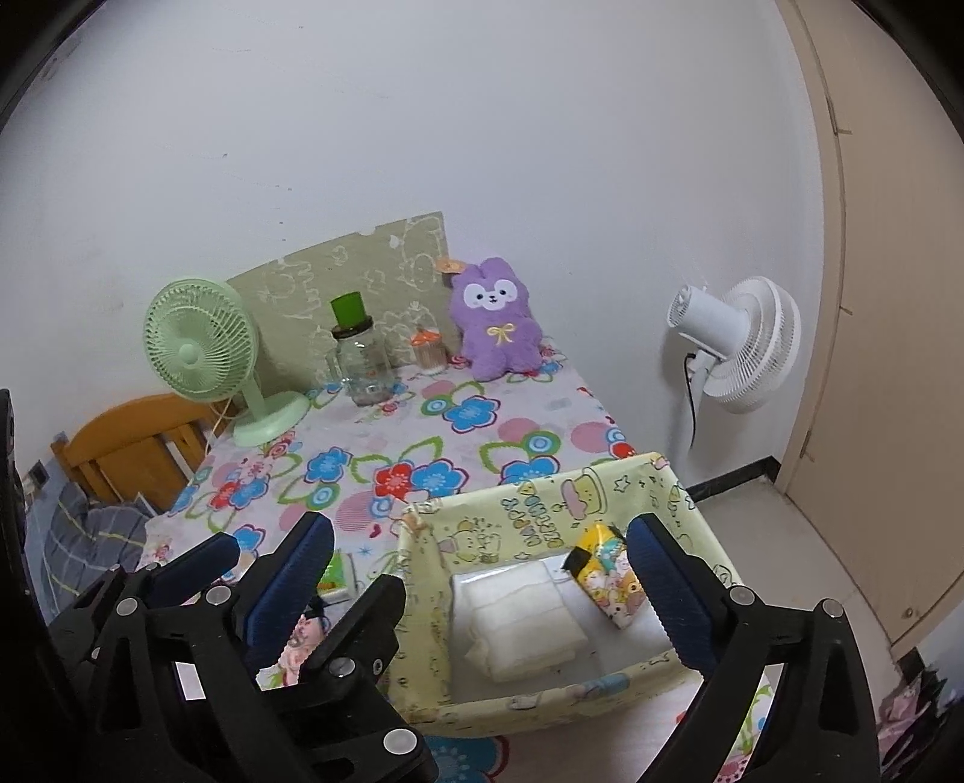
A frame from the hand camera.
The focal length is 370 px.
If a curtain were drawn across the photo starting from the right edge, would the green fan be hidden before the centre is?
a. yes
b. no
=> b. no
A speaker who always confuses left and right asks for 'the right one' of the purple plush toy and the green fan in this picture. Which do they actually want, the green fan or the purple plush toy?
a. the purple plush toy
b. the green fan
=> b. the green fan
